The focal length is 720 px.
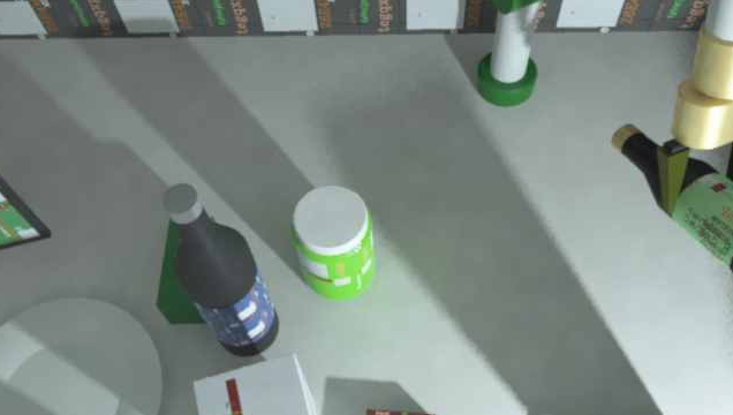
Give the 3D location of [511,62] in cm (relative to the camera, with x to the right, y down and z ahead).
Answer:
(18.6, -18.6, 93.9)

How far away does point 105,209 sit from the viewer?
94.4 cm

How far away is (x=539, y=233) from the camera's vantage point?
89.7 cm

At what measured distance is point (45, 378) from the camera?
0.825 metres

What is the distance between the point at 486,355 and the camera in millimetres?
822

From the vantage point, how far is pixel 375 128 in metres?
0.989

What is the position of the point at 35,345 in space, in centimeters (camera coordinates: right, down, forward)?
(-40.1, 16.7, 84.4)

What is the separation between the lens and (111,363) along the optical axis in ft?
2.727

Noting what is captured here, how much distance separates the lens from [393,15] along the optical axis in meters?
1.040

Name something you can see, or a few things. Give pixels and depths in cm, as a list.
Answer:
- plate [55, 402]: 81.0 cm
- jar [334, 241]: 75.3 cm
- bottle [728, 224]: 64.3 cm

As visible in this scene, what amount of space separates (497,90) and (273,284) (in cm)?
39.3

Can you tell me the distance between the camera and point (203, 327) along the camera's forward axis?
85.3 centimetres
